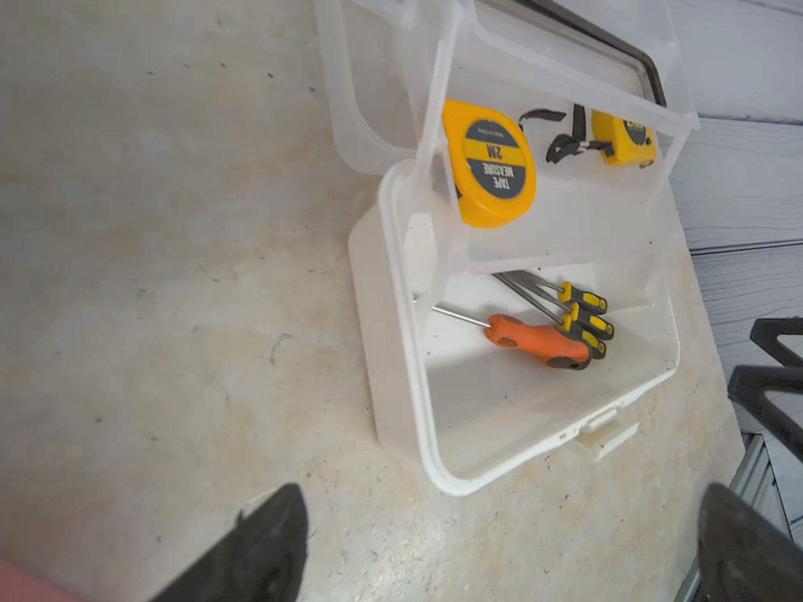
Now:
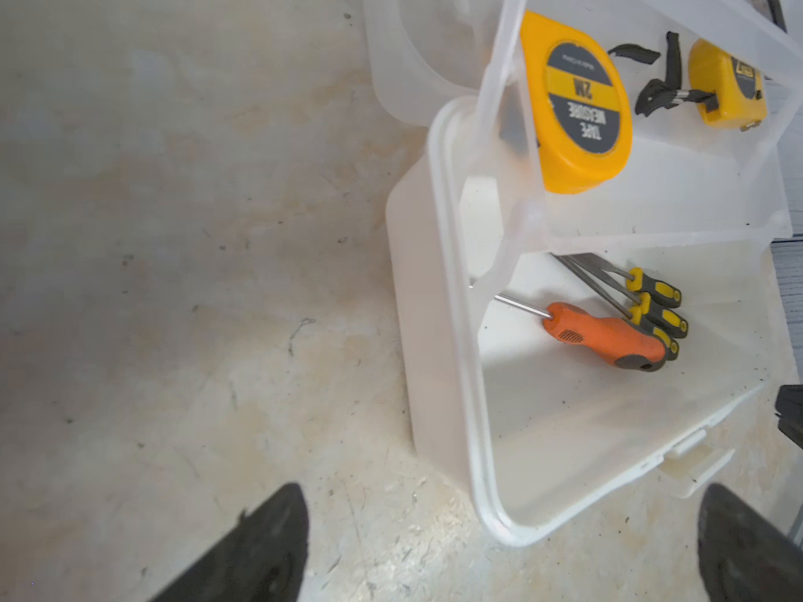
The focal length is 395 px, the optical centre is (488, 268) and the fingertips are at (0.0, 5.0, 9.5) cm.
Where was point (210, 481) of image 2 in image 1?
[210, 467]
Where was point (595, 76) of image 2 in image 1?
[504, 142]
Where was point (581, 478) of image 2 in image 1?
[511, 447]
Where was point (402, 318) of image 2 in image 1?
[364, 331]
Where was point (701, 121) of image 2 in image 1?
[603, 163]
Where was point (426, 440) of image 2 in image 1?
[386, 429]
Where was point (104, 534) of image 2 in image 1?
[126, 508]
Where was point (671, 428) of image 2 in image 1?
[588, 409]
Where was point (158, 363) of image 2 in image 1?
[167, 373]
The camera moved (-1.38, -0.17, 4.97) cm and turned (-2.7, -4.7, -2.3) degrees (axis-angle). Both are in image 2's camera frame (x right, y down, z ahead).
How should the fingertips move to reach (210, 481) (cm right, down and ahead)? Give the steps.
In image 1: (210, 467)
Lens distortion: small
Without the rotation = (210, 467) rotated by (2.7, 4.7, 2.3) degrees = (254, 425)
Disparity in y = 425 - 481 = -56 px
Pixels from centre = 425 - 268 = 157 px
Depth = (focal length * move down - pixels from centre * move ahead) / disparity = (395 * (-0.17) - 157 * 4.97) / (-56) = (-67.15 - 780.29) / (-56) = -847.44 / (-56) = 15.1 cm
Right of the camera: about -10.7 cm
Down from the camera: about 7.6 cm
From the fingertips = (right, down, depth) - fingertips = (-10.7, 7.6, 15.1) - (0.0, 5.0, 9.5) = (-10.7, 2.6, 5.6) cm
Is that point where the fingertips would close? no
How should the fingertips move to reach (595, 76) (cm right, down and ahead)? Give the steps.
In image 1: (504, 142)
Lens distortion: small
Without the rotation = (504, 142) rotated by (2.7, 4.7, 2.3) degrees = (543, 122)
Disparity in x = 543 - 595 = -52 px
Pixels from centre = 543 - 488 = 55 px
Depth = (focal length * move right - pixels from centre * move ahead) / disparity = (395 * (-1.38) - 55 * 4.97) / (-52) = (-545.1 - 273.35) / (-52) = -818.45 / (-52) = 15.7 cm
Right of the camera: about 4.2 cm
Down from the camera: about -7.2 cm
From the fingertips = (right, down, depth) - fingertips = (4.2, -7.2, 15.7) - (0.0, 5.0, 9.5) = (4.2, -12.2, 6.2) cm
Is that point where the fingertips would close? no
